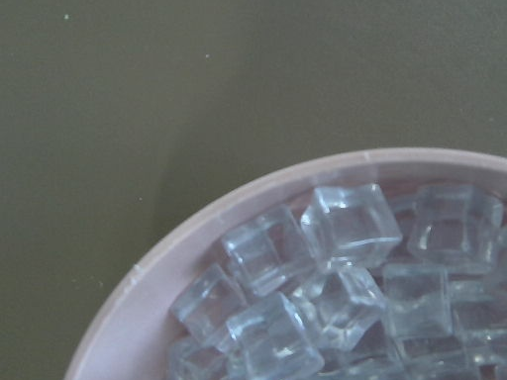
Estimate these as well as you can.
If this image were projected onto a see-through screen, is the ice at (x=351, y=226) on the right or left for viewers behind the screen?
Left
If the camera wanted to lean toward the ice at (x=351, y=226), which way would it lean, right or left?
Right
